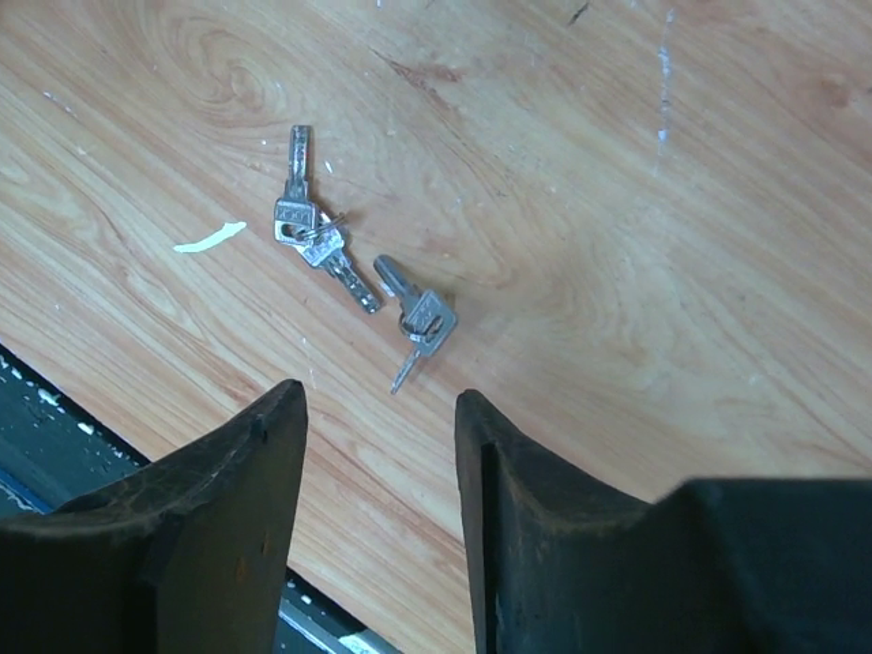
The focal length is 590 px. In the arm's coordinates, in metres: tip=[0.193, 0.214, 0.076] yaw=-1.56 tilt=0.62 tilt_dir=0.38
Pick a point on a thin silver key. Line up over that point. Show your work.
Thin silver key: pixel (297, 211)
Spot straight below the gripper: (427, 329)
Error right in the picture ≈ -0.046 m
Error up in the picture ≈ 0.038 m
Picture right, in the arm's axes = (cos(yaw), sin(yaw)) = (cos(-1.56), sin(-1.56)) = (0.011, -1.000)
Picture up, in the arm's axes = (-sin(yaw), cos(yaw)) = (1.000, 0.011)
Move = error right × picture right + error up × picture up = -0.046 × (0.011, -1.000) + 0.038 × (1.000, 0.011) = (0.037, 0.046) m
New position = tip + move = (0.193, 0.214) + (0.037, 0.046) = (0.230, 0.260) m
Length of the move = √(0.037² + 0.046²) = 0.059 m
Lined up before moving (within 0.02 m)? 0.059 ≥ 0.02, so no
